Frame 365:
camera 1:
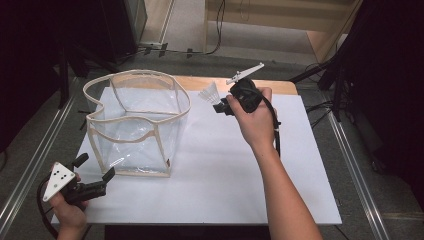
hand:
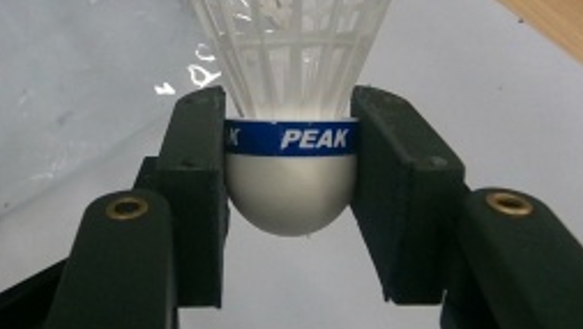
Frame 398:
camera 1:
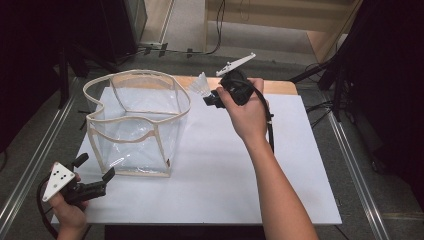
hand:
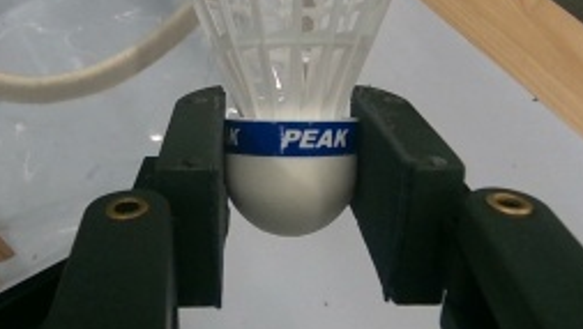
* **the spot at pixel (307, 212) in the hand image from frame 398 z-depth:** 9.5 centimetres.
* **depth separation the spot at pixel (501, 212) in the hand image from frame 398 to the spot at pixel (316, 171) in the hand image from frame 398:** 2.1 centimetres.
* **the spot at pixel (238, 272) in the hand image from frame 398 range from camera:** 30.4 centimetres.
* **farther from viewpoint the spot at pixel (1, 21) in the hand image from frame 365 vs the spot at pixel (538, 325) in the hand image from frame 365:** The spot at pixel (1, 21) in the hand image from frame 365.
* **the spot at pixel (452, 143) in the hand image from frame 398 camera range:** 34.2 centimetres.
